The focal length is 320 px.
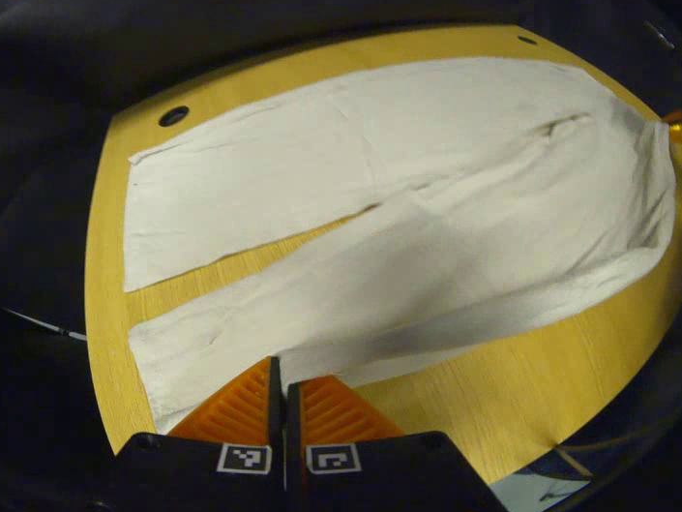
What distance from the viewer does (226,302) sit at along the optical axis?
218 millimetres

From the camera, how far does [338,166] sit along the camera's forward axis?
0.889 ft

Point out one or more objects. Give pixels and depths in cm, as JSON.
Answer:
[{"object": "wooden table", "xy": [499, 383], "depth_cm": 18.8}]

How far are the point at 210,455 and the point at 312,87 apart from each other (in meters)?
0.412

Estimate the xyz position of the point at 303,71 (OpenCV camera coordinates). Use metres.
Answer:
(-0.042, -0.298, 0.366)

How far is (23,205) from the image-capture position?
302 mm

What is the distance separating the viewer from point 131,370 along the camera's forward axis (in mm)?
194

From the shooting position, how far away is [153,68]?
1.075ft

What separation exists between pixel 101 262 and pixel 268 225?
179mm

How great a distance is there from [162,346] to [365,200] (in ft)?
0.690

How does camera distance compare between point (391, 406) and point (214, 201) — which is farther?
point (214, 201)

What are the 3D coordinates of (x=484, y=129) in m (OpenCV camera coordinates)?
(0.168, -0.154, 0.296)

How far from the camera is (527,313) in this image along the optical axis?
0.203 metres

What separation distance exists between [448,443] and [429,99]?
0.380 m

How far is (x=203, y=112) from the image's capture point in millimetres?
330

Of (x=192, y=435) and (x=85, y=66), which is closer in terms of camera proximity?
(x=192, y=435)

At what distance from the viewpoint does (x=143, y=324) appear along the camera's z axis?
0.210 meters

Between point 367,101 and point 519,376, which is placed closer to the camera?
point 519,376
